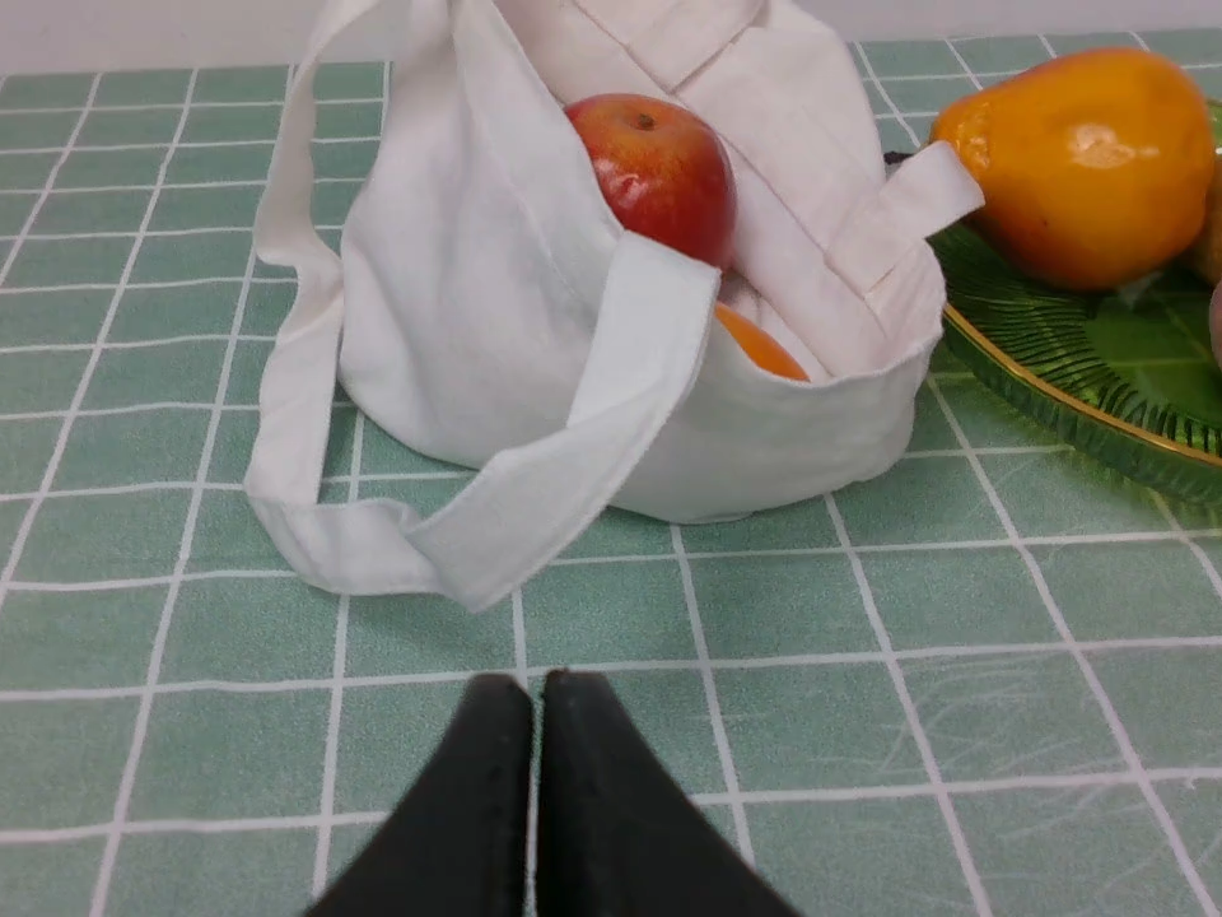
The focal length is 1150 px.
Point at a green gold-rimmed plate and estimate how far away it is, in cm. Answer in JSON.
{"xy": [1118, 383], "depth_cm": 37.5}
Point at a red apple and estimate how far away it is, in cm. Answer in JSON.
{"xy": [657, 173], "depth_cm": 34.3}
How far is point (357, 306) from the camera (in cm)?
34.8
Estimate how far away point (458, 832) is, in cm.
8.4
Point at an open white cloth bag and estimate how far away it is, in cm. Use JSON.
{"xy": [481, 305], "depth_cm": 29.7}
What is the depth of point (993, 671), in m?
0.292
